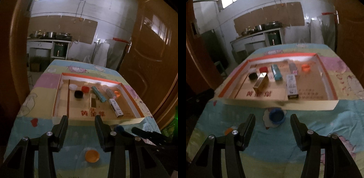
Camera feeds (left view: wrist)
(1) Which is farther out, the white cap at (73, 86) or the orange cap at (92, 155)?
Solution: white cap
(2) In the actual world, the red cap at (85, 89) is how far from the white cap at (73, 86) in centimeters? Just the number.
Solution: 4.6
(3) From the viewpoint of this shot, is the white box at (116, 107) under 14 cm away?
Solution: no
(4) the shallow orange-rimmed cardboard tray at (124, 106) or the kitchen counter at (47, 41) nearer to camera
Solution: shallow orange-rimmed cardboard tray
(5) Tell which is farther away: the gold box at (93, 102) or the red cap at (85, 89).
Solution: red cap
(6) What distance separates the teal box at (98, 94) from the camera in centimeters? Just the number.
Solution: 30.7
